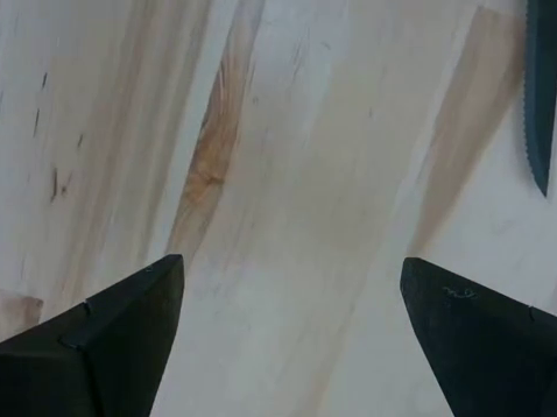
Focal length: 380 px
end effector advance needed to reach the dark blade at (x=547, y=27) (cm) ... 7.7
hand lateral shift for the dark blade at (x=547, y=27) (cm) ... 11.0 to the right
wrist image vertical delta from the gripper axis to the dark blade at (x=547, y=27) (cm) ... 7.5 up
